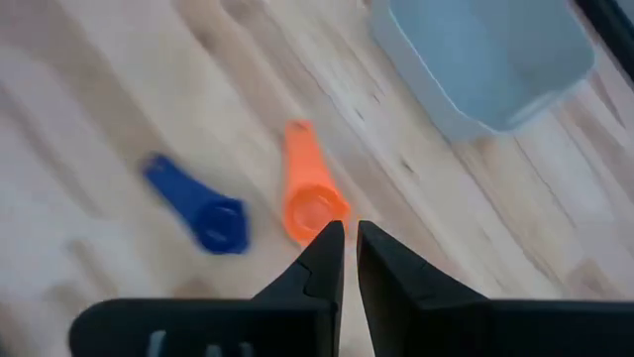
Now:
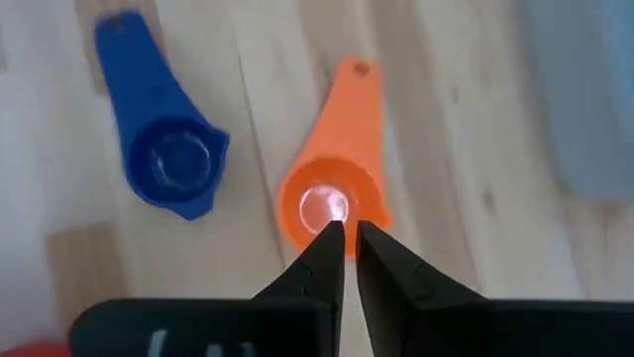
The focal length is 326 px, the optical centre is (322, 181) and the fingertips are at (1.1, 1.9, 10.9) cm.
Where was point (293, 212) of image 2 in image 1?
[296, 225]
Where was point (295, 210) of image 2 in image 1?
[297, 225]
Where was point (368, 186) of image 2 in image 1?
[330, 196]
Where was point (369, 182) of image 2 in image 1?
[330, 193]
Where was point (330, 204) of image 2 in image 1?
[316, 211]
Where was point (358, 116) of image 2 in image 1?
[308, 157]
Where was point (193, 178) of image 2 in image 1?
[232, 230]
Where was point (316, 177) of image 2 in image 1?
[300, 201]
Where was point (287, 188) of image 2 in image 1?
[287, 213]
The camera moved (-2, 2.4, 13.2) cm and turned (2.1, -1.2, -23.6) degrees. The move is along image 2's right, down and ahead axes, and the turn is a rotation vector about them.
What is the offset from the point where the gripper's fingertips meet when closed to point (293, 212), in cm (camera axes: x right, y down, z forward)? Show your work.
Same point in image 1: (296, 225)
Lens distortion: small
Without the rotation = (296, 225) rotated by (-2.1, 1.2, 23.6) degrees = (285, 224)
Shift in y = 224 - 212 = 12 px
Pixels from centre = 224 - 181 = 43 px
Depth = (focal length × move down - pixels from centre × move ahead) / shift = (326 × 2.4 - 43 × 13.2) / 12 = (782.4 - 567.6) / 12 = 214.8 / 12 = 17.9 cm
Right of the camera = (x - centre x) × depth / focal length = (293 - 322) × 17.9 / 326 = -1.6 cm
Down from the camera = (y - centre y) × depth / focal length = (212 - 181) × 17.9 / 326 = 1.7 cm
From the fingertips = (right, down, depth) - fingertips = (-1.6, 1.7, 17.9) - (1.1, 1.9, 10.9) = (-2.7, -0.2, 7.0) cm
Would closing now pinch that exact spot? no
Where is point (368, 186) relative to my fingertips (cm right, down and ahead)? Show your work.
Same point in image 1: (330, 196)
Lens distortion: small
Without the rotation = (330, 196) rotated by (-2.1, 1.2, 23.6) degrees = (328, 211)
Shift in x = 328 - 368 = -40 px
Pixels from centre = 328 - 322 = 6 px
Depth = (focal length × move right - pixels from centre × move ahead) / shift = (326 × (-2) - 6 × 13.2) / (-40) = (-652 - 79.2) / (-40) = -731.2 / (-40) = 18.3 cm
Right of the camera = (x - centre x) × depth / focal length = (368 - 322) × 18.3 / 326 = 2.6 cm
Down from the camera = (y - centre y) × depth / focal length = (186 - 181) × 18.3 / 326 = 0.3 cm
From the fingertips = (right, down, depth) - fingertips = (2.6, 0.3, 18.3) - (1.1, 1.9, 10.9) = (1.5, -1.6, 7.4) cm
Would closing now pinch that exact spot? no
